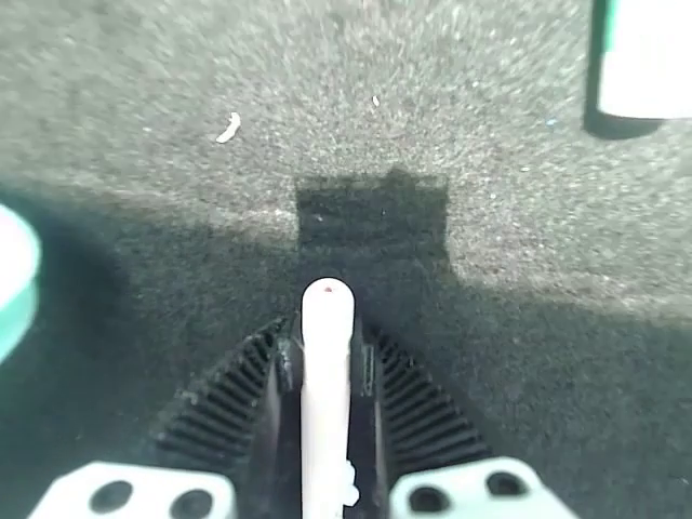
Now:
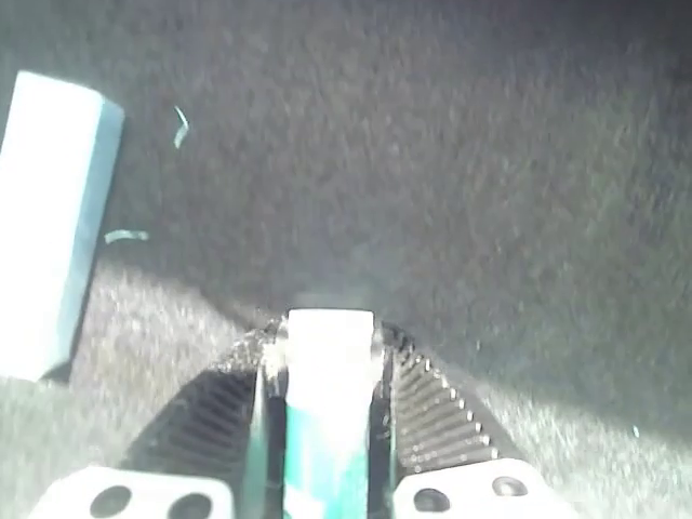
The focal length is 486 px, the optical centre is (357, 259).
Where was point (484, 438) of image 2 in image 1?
on the gripper
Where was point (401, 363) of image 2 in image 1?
moved
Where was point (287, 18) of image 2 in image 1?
out of view
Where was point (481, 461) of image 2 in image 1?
on the gripper
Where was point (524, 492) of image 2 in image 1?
on the gripper
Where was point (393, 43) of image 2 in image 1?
out of view
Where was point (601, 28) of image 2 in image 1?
out of view
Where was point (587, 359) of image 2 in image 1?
out of view
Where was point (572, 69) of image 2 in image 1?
out of view
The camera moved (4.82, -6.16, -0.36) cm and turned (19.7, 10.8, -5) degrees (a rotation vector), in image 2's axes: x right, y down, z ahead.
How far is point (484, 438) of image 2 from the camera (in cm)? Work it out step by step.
Match in image 1: it moves with the camera, so can't triangulate
Depth by eye ~ 9.2 cm
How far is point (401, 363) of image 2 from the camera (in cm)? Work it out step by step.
Match in image 1: it moved, so can't triangulate
Depth by eye ~ 11.7 cm
